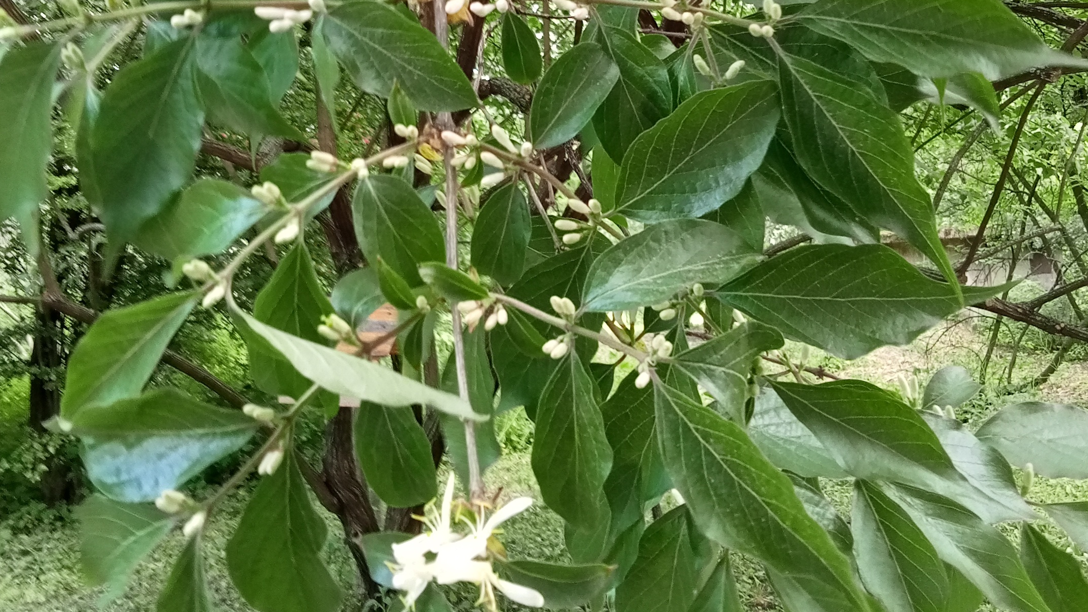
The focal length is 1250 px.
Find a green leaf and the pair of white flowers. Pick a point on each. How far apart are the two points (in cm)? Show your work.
Green leaf: at (931, 25), depth ≈ 34.7 cm
Pair of white flowers: at (456, 551), depth ≈ 27.7 cm
Gap across the image ≈ 17.6 cm
Depth gap = 34.7 − 27.7 = 7.0 cm
Straight-line distance = √(gap across the image² + depth gap²) = √(17.6² + 7.0²) = 18.9 cm
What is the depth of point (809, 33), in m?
0.382
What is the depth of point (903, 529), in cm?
37.2
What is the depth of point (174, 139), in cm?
35.0
